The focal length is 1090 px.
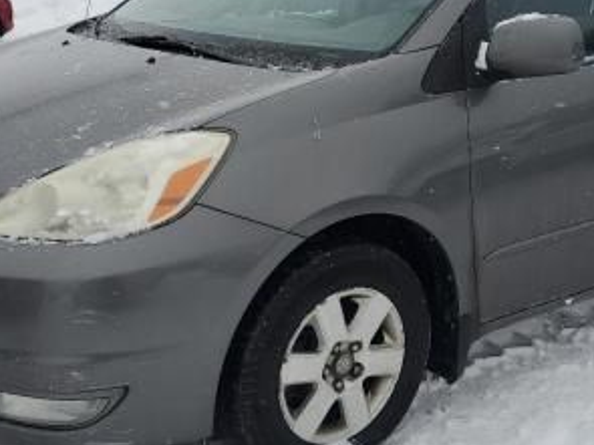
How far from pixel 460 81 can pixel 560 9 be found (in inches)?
21.3

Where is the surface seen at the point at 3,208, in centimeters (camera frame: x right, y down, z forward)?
(-73, -4, 276)

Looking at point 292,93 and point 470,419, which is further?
point 470,419

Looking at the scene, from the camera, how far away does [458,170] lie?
318 centimetres

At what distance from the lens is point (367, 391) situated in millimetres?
3161

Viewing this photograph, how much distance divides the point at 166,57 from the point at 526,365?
167 centimetres

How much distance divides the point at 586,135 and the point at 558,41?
47 cm

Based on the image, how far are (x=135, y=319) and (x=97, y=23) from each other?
1.75 metres

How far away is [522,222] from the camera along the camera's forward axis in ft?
11.1

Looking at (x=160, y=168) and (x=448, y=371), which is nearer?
(x=160, y=168)

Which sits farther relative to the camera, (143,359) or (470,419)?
(470,419)

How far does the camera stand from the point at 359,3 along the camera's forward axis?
3479 millimetres

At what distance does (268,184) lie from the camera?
2.80 meters

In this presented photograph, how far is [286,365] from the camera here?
9.58 ft

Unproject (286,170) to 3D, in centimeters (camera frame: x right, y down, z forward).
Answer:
(-3, -14, 283)

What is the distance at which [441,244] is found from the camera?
319 centimetres

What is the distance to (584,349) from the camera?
401cm

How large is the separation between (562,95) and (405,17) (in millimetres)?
588

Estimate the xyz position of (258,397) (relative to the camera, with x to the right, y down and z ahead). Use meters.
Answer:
(-0.10, 0.46, 2.87)

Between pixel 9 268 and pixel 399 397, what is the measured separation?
3.97ft

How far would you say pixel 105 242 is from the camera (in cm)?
265
